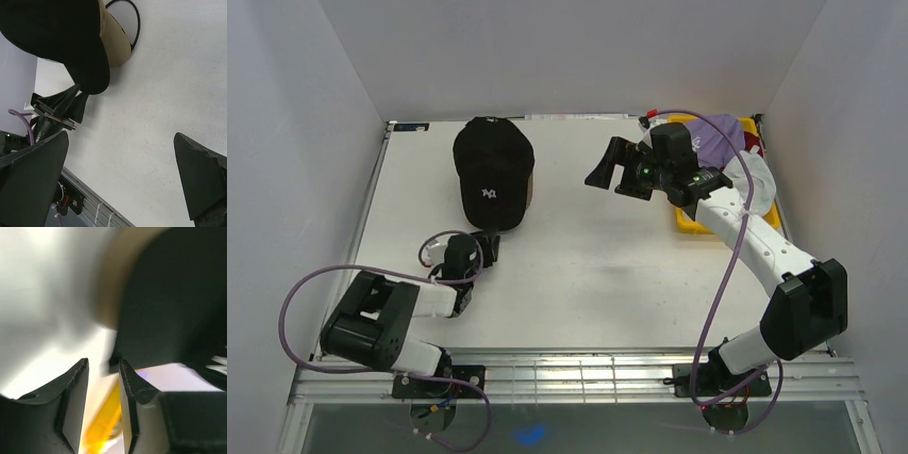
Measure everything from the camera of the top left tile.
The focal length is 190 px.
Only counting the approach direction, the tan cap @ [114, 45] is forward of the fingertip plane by 9.7 in.
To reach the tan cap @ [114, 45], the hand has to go left.
